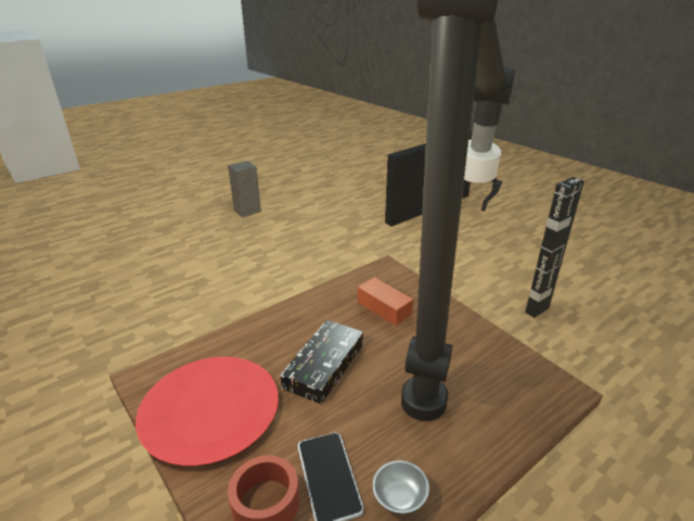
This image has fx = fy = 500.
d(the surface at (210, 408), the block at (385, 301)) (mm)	417
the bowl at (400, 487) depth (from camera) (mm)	776
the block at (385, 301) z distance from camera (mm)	1103
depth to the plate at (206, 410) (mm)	909
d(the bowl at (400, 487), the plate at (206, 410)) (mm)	368
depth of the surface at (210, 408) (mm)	913
